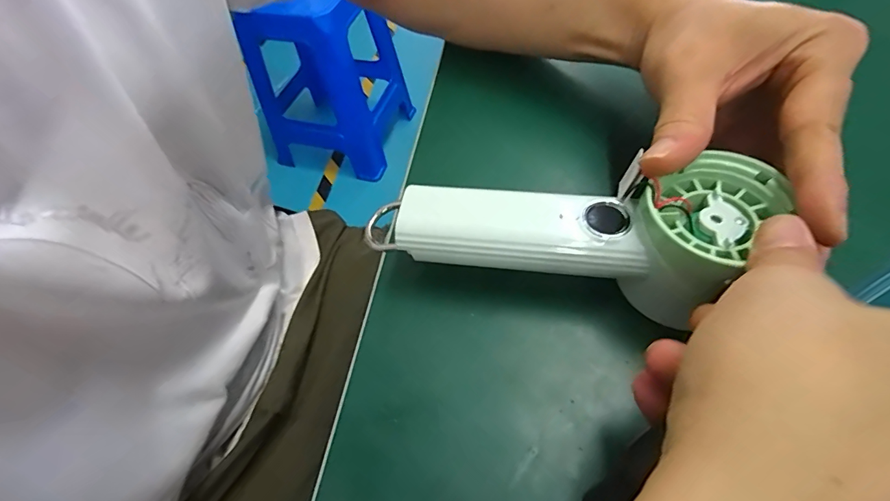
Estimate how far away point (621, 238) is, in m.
0.185
